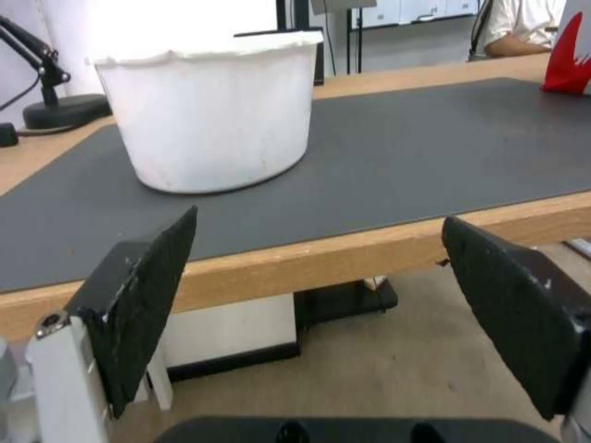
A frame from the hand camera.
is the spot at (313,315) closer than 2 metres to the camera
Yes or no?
Yes.
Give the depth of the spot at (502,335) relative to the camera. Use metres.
Approx. 0.09 metres.
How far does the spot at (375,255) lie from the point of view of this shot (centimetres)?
Approx. 24 centimetres.
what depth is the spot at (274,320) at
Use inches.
Approx. 44 inches.
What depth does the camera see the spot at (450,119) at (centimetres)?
Approx. 42 centimetres.
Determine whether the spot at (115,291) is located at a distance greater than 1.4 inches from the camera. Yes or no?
Yes.
